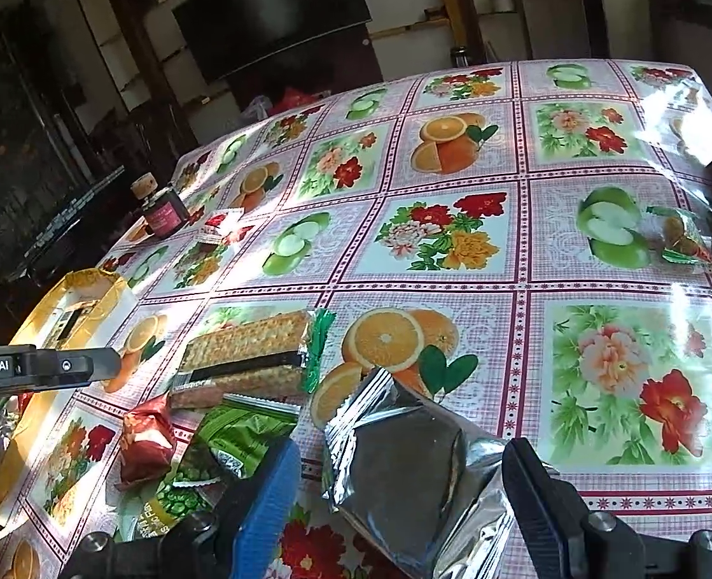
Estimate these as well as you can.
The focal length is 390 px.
Prompt: Find the dark red wrapped snack and give the pixel.
Response: (146, 439)

Prompt: For this image, determine the depth of the green snack bag at (215, 452). Answer in centimeters. Roughly is fine.
Response: 15

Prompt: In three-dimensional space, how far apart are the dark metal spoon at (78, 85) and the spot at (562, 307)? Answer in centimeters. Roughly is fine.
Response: No dark metal spoon in view.

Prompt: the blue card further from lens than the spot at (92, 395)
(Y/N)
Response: Not in frame.

Prompt: Find a cracker pack and give the pixel.
Response: (247, 360)

Prompt: So how far away from us is the small wrapped candy at (683, 235) in this picture? Answer in centimeters. Roughly is fine.
Response: 17

